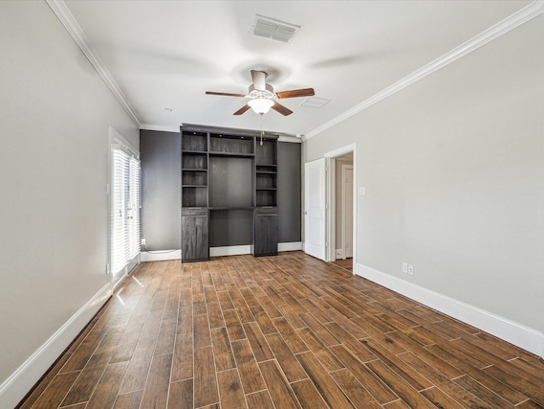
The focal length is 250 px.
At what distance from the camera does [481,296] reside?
2.32m

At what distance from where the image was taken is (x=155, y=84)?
335 cm

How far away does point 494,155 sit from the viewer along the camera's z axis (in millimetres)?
2203

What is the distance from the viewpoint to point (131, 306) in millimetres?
2965

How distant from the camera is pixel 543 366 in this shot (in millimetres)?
1785

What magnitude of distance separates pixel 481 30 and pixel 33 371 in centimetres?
440

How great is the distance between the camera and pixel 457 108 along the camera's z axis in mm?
2520

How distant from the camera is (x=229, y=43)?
2.43 metres

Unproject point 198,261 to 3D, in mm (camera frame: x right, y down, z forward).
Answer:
(-1509, 1164, 5150)

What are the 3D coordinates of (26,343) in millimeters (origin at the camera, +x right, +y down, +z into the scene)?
(-1576, 891, 1630)

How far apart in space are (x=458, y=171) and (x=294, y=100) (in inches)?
94.2

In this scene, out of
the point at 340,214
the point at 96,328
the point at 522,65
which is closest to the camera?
the point at 522,65

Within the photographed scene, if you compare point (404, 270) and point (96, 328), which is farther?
point (404, 270)

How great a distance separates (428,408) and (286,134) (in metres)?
5.35

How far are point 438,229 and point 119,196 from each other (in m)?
4.19

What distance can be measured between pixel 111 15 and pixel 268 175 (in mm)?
4209

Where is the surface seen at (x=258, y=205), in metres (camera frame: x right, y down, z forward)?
(-0.30, 0.02, 5.87)

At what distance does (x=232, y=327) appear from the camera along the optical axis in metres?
2.46

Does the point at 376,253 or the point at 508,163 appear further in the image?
the point at 376,253

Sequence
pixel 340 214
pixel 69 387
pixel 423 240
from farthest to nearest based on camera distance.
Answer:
pixel 340 214 > pixel 423 240 > pixel 69 387

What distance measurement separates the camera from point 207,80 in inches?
126

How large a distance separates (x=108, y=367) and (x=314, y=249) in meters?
4.23

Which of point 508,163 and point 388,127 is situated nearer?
point 508,163
